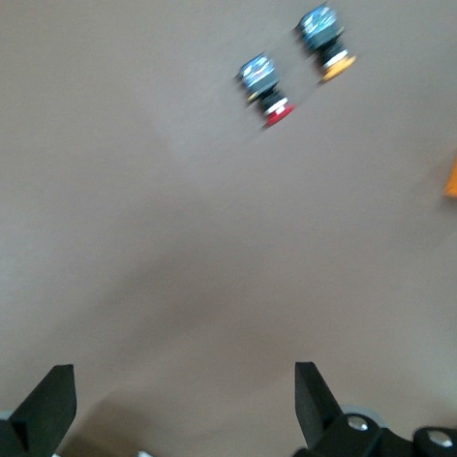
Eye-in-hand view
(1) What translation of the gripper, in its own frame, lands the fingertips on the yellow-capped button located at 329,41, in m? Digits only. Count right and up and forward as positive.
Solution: (+0.160, +0.259, +0.319)
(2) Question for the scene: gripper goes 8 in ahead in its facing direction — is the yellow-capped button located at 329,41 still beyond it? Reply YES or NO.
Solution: YES
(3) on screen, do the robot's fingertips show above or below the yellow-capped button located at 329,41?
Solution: below
